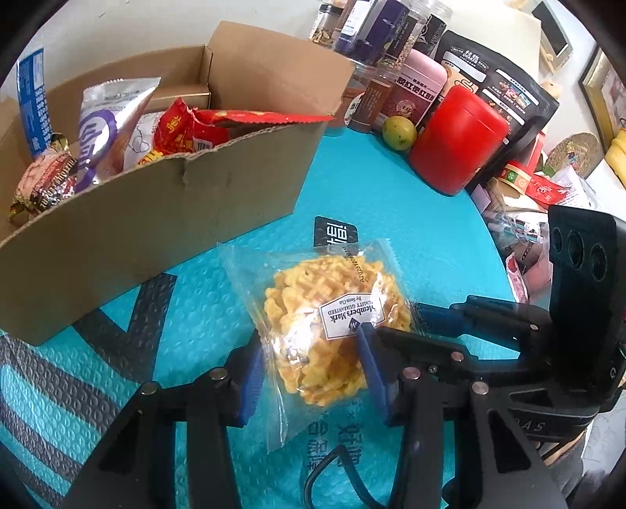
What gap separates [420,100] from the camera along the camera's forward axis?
28.0cm

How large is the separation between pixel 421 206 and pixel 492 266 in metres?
0.13

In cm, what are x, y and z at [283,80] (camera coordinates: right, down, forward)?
(-2.0, -13.1, 13.4)

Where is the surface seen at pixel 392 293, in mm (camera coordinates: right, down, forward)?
(50, 18, 142)

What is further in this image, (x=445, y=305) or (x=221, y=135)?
(x=445, y=305)

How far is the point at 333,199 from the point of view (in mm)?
214

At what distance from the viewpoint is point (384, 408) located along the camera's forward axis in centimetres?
6.6

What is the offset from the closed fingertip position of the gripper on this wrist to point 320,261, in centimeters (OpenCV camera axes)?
(0.5, -3.7, 0.4)

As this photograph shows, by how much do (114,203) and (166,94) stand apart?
0.681 feet

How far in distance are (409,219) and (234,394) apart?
234mm

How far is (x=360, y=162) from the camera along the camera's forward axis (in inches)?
10.61

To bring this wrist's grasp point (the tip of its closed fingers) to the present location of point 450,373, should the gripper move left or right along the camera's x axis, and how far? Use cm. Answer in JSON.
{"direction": "right", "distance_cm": 6.4}

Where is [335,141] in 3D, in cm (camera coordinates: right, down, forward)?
(3.1, -15.8, 27.9)

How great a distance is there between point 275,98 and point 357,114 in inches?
7.90

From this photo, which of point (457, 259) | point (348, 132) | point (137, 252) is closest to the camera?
point (137, 252)

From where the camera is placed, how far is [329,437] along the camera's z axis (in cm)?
11.3

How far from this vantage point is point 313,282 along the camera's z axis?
124 millimetres

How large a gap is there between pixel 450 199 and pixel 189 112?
344 millimetres

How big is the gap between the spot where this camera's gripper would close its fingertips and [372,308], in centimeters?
3.6

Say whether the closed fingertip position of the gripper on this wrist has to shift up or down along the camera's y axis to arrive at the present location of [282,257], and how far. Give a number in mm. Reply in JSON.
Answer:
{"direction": "up", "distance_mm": 40}

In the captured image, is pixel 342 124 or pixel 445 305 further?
pixel 342 124

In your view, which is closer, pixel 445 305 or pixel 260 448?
pixel 260 448

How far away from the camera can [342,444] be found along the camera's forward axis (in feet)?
0.37

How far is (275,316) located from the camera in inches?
4.47

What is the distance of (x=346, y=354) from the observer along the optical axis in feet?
0.37

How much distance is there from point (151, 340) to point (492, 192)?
469 mm

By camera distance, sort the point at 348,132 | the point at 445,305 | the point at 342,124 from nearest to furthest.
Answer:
the point at 445,305 < the point at 342,124 < the point at 348,132
